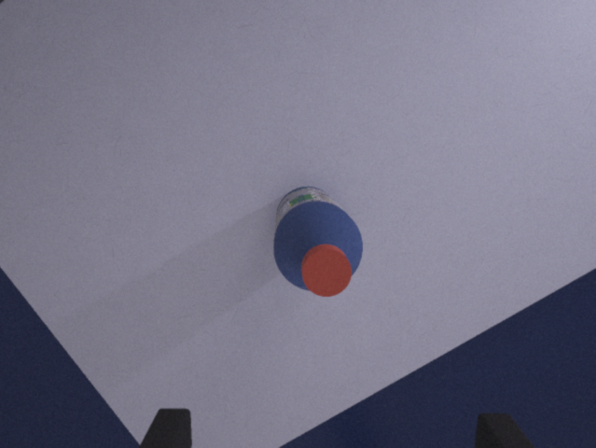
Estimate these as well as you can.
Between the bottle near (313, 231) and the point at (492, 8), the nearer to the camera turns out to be the bottle near (313, 231).
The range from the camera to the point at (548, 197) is 0.457 metres.
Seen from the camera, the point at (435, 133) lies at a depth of 0.440 metres.
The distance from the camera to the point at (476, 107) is 0.436 metres.
